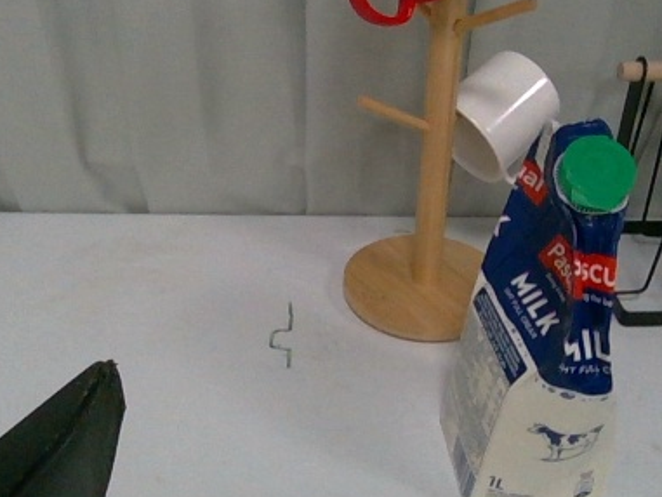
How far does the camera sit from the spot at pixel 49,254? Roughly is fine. The depth is 59 centimeters.
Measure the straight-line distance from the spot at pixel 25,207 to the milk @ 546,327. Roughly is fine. My estimate is 50 centimeters.
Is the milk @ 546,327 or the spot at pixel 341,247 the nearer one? The milk @ 546,327, by the look of it.
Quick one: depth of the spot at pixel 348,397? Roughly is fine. Roughly 45 centimeters from the viewpoint.
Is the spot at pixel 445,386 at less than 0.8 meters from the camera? yes
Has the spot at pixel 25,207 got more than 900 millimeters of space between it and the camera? no
